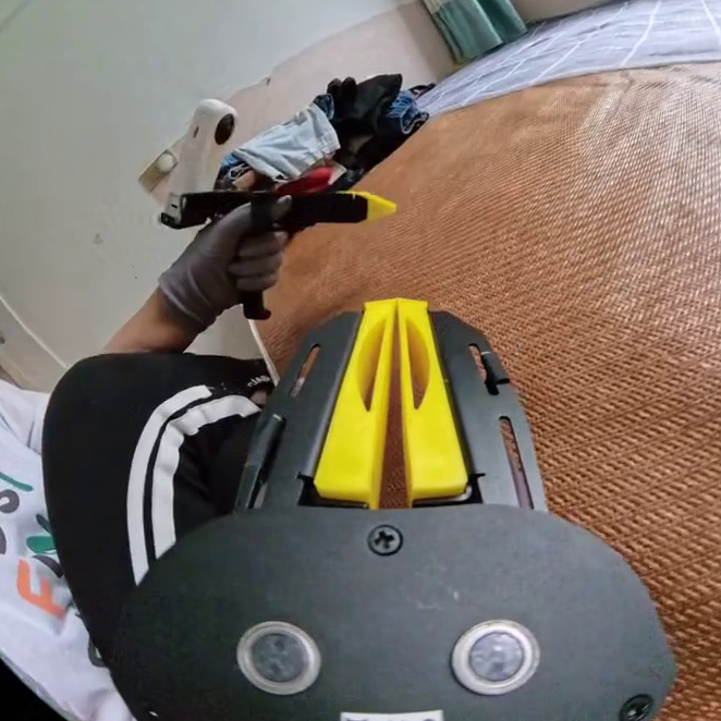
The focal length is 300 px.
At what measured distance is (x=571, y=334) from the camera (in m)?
0.159

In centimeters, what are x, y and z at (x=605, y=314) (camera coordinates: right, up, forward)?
(14.9, 2.4, 14.7)

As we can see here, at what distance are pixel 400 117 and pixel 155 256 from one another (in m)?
1.549

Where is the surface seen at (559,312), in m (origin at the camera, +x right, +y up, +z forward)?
(0.131, 0.029, 0.172)

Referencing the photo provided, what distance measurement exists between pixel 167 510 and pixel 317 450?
0.256 meters

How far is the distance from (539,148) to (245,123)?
5.856 feet

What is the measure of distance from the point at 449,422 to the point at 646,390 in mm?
130

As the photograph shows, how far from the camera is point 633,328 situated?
5.13 inches

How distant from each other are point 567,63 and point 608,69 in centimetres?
21.1

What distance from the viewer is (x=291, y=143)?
0.656 m

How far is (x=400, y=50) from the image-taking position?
141.9cm

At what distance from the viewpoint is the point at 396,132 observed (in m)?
0.733

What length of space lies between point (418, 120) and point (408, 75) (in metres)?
1.454

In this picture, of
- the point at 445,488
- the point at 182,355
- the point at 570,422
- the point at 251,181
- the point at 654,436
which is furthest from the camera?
the point at 251,181

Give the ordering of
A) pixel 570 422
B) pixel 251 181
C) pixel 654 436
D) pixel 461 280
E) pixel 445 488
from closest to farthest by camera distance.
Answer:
pixel 445 488 < pixel 654 436 < pixel 570 422 < pixel 461 280 < pixel 251 181

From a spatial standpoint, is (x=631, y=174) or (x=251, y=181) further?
(x=251, y=181)

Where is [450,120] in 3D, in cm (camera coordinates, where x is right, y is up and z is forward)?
(22.0, 62.3, 61.1)

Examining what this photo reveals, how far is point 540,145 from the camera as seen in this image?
0.288 m

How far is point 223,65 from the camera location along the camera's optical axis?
45.36 inches

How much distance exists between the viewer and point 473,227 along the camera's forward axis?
0.287 m

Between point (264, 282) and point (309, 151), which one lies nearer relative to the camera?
point (264, 282)

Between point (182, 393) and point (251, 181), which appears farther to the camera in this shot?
point (251, 181)

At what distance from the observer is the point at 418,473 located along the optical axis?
0.068m
